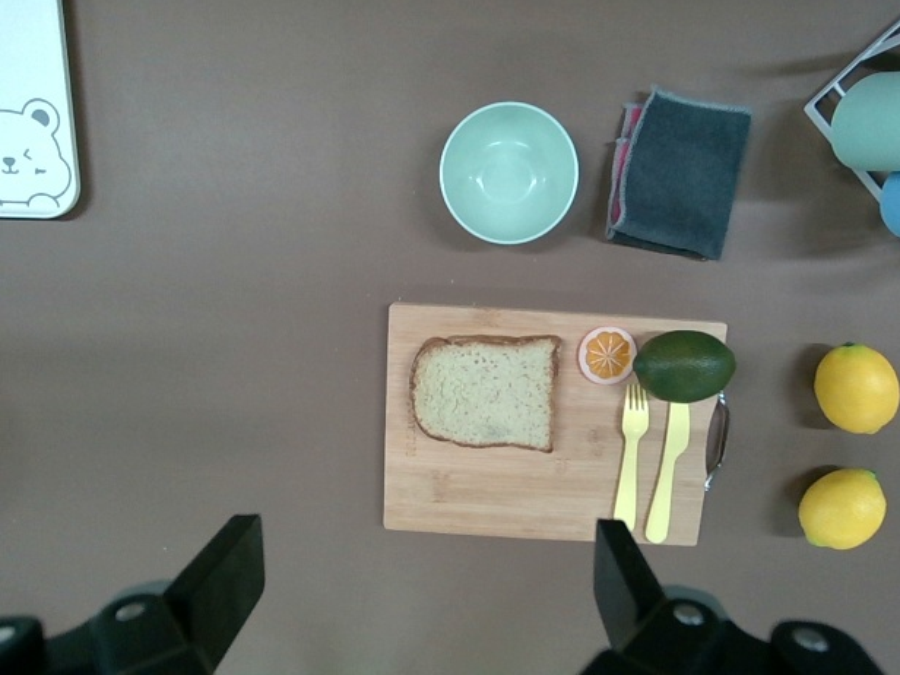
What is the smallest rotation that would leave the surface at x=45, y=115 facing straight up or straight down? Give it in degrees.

0

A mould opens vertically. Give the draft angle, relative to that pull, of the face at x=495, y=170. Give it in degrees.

81

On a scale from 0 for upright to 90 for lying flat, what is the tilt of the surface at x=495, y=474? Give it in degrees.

89

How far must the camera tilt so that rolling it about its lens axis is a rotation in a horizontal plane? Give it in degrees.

11

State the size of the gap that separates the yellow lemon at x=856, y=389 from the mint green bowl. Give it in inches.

11

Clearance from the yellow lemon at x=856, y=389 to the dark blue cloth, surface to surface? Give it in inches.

6

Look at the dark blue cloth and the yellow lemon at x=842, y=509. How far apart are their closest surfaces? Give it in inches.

10

